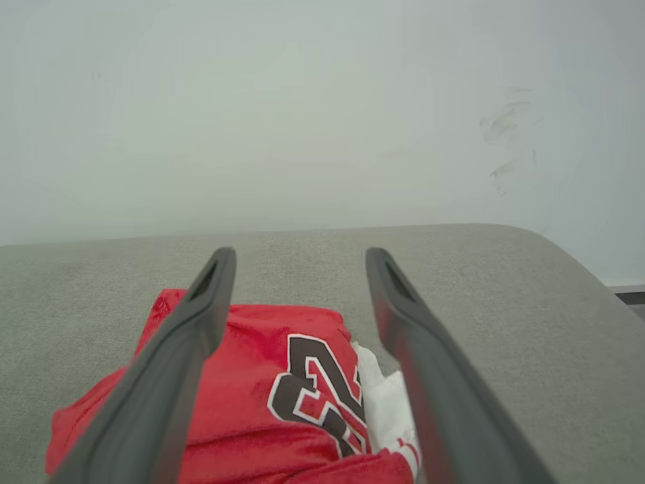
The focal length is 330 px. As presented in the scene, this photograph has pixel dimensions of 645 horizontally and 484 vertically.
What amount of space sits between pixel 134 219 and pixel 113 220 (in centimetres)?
4.9

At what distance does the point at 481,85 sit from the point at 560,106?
15.4 centimetres

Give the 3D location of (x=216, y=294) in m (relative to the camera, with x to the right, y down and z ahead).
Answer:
(-0.028, 0.014, 0.086)

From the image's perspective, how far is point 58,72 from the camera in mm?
548

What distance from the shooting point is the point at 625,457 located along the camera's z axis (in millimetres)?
232

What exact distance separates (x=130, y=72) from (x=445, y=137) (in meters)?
0.587

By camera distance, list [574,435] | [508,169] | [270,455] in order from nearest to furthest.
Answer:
[270,455] → [574,435] → [508,169]

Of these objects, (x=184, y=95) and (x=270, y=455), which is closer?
(x=270, y=455)

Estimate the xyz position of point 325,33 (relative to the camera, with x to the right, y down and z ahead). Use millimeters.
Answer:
(5, -343, 535)

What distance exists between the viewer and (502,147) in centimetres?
63.7

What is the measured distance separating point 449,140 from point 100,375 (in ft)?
2.101

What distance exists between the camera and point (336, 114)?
1.966 feet

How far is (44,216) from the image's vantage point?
2.273 feet

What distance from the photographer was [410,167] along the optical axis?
0.651 metres

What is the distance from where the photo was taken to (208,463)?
0.601 ft

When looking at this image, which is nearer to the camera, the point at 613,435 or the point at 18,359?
the point at 613,435

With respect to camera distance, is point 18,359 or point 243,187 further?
point 243,187

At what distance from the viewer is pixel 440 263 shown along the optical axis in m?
0.429

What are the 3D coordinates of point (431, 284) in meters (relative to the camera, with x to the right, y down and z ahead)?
(0.125, 0.048, 0.391)

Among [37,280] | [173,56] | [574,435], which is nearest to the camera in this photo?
[574,435]

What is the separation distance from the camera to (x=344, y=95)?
0.583 m

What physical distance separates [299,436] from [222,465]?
4.7cm

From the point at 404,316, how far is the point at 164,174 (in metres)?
0.680
